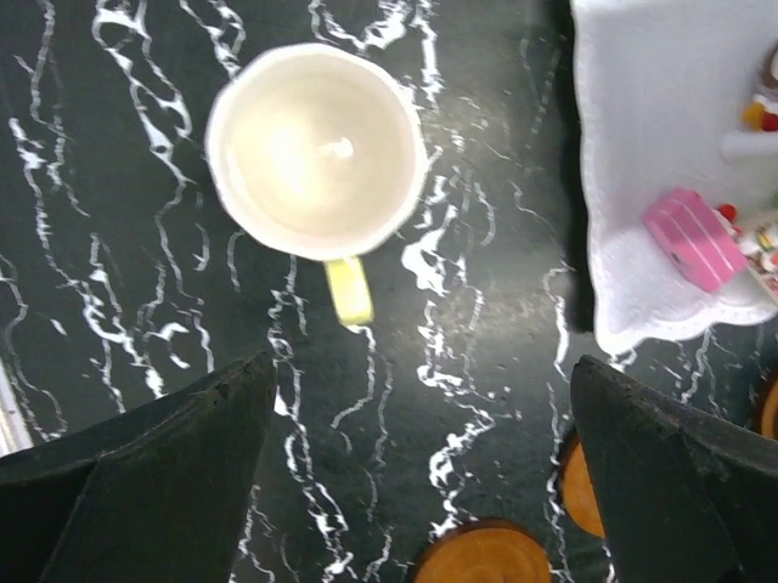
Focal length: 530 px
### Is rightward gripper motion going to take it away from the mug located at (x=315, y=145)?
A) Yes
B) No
A)

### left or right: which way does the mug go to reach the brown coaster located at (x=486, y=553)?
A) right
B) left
A)

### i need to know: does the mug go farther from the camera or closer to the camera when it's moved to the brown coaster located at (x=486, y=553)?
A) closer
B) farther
B)

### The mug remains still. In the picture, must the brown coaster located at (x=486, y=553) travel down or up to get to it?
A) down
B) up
B)

